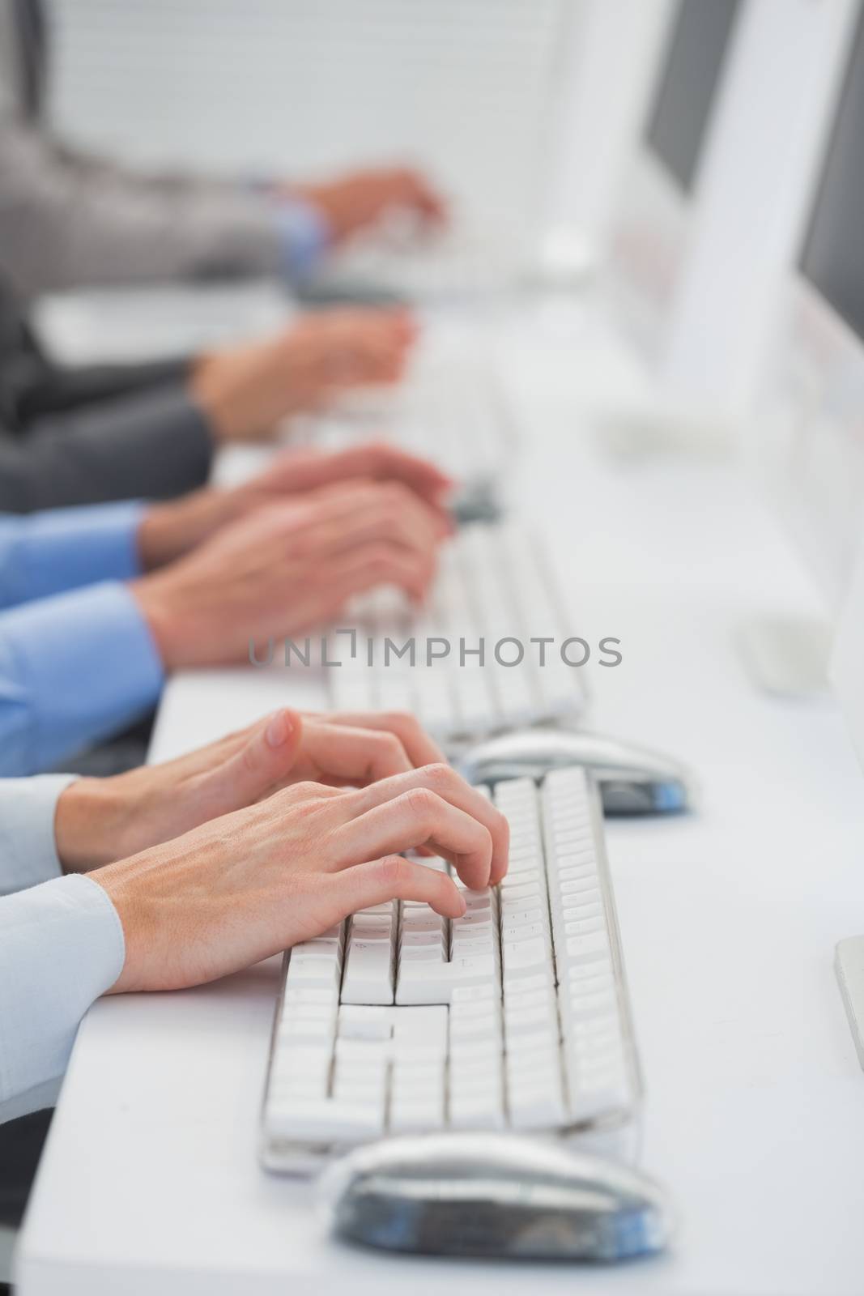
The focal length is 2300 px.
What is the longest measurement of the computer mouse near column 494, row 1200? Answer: Taking its longest dimension, the computer mouse near column 494, row 1200 measures about 4.9 in.
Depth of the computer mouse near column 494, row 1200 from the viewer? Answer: The range from the camera to the computer mouse near column 494, row 1200 is 32.0 in.
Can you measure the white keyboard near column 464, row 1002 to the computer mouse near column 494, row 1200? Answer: As the crow flies, the white keyboard near column 464, row 1002 to the computer mouse near column 494, row 1200 is 4.3 in.
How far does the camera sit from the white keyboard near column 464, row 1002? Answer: The white keyboard near column 464, row 1002 has a depth from the camera of 35.7 in.
